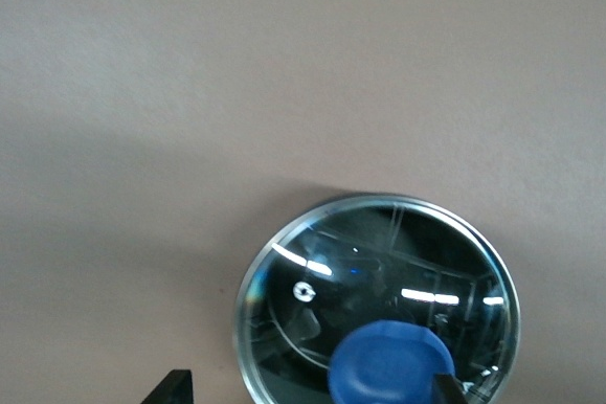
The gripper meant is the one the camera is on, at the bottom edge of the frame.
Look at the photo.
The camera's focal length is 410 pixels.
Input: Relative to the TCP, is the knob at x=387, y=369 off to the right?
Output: Yes
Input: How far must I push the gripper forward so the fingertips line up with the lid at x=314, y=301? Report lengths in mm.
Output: 97 mm more.
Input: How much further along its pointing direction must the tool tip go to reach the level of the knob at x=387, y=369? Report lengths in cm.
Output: About 3.0 cm along the axis.
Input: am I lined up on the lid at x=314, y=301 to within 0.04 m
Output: Yes
